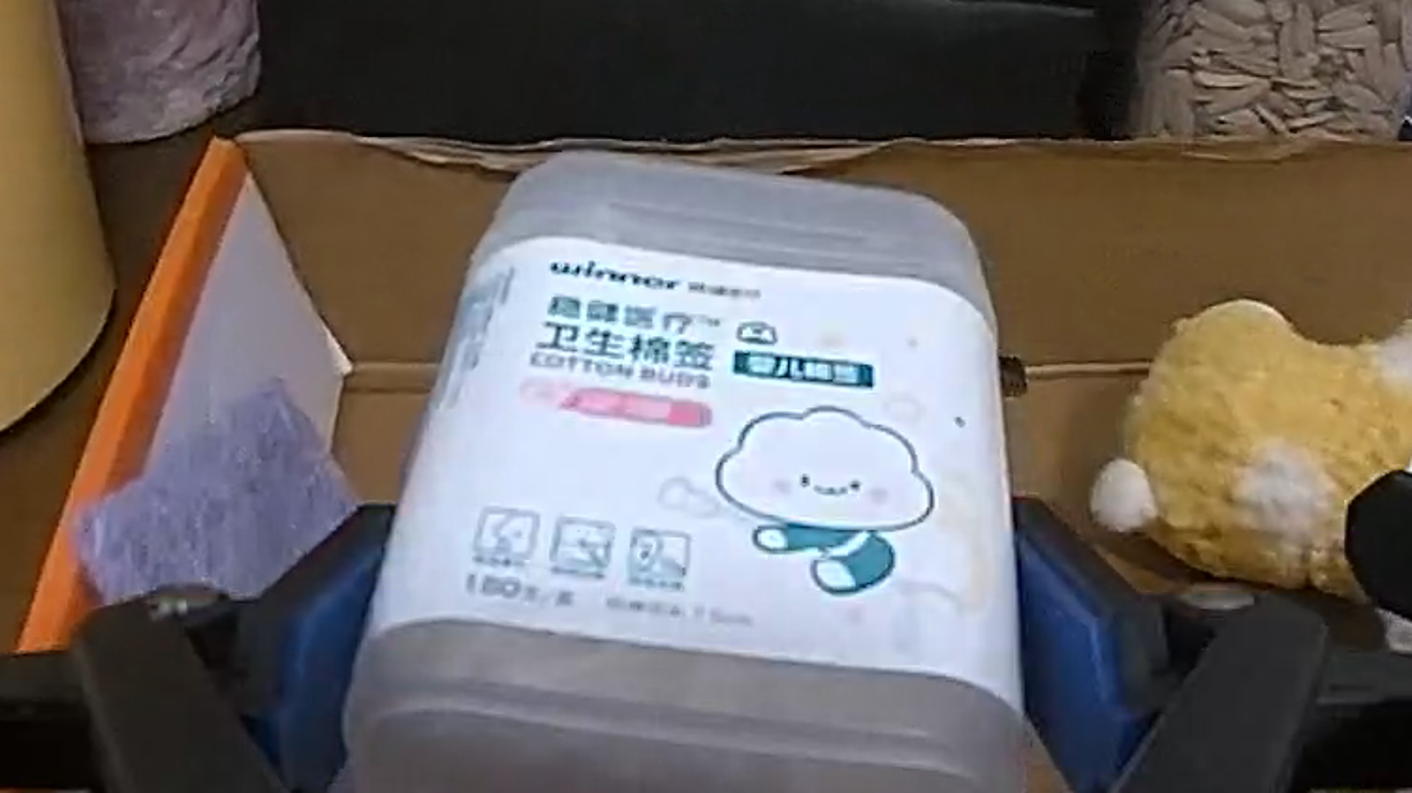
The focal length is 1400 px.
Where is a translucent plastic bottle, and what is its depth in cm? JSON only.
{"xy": [692, 639], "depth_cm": 11.4}
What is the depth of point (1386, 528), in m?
0.156
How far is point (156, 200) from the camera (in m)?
0.411
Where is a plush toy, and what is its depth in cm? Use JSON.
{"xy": [1256, 427], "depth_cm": 27.0}
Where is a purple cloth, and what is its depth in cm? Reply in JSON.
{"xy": [232, 495], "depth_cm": 23.5}
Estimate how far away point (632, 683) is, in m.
0.111
